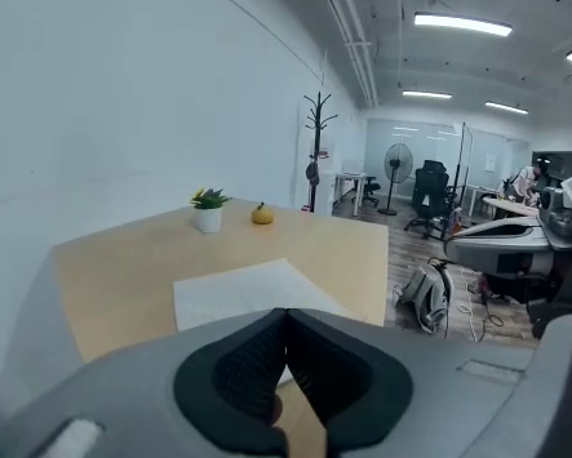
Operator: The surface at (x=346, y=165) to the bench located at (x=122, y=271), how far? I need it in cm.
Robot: 422.0
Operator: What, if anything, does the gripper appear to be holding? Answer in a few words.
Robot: Nothing clearly visible
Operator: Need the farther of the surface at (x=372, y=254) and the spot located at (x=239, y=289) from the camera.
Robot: surface at (x=372, y=254)
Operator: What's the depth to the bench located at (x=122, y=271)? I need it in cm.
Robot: 41.7
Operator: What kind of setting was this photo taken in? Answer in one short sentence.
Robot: It was taken in an indoor office or lab-like room with white walls and ceiling lights.
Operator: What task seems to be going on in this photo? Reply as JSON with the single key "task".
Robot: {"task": "a robot gripper working at a table, possibly to handle the items on it"}
